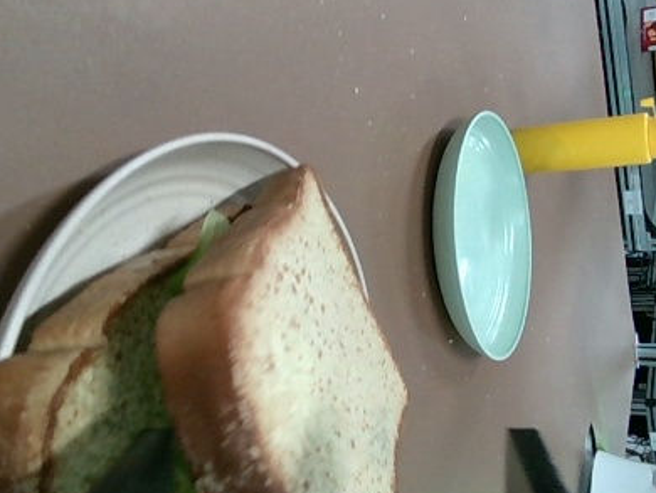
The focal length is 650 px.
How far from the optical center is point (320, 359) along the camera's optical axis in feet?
0.673

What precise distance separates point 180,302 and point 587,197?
1014 mm

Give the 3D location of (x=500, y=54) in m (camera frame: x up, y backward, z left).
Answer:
(0.198, -0.649, -0.178)

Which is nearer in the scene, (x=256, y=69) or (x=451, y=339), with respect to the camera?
(x=256, y=69)

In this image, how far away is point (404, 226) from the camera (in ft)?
1.427

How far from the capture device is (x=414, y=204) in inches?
17.71

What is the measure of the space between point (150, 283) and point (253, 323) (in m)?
0.049

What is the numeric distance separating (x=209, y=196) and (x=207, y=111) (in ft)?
0.129

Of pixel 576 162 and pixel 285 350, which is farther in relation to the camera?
pixel 576 162

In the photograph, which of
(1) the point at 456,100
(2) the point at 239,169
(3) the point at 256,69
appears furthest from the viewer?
(1) the point at 456,100

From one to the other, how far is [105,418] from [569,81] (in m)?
0.948

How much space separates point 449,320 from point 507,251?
0.128m

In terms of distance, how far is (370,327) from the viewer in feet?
0.847

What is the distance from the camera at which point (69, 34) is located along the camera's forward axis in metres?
0.218

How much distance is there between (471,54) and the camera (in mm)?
569

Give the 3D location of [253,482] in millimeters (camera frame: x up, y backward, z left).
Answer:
(-55, -157, 17)

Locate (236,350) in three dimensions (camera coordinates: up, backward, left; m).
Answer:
(-0.025, -0.159, 0.021)

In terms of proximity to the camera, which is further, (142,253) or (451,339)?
(451,339)

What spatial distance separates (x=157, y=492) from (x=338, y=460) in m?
0.063

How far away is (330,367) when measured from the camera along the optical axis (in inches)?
8.29

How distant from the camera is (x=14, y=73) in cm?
20.2

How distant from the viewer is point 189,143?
9.31 inches

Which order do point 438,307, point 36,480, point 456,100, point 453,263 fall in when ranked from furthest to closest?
point 456,100 > point 438,307 > point 453,263 > point 36,480
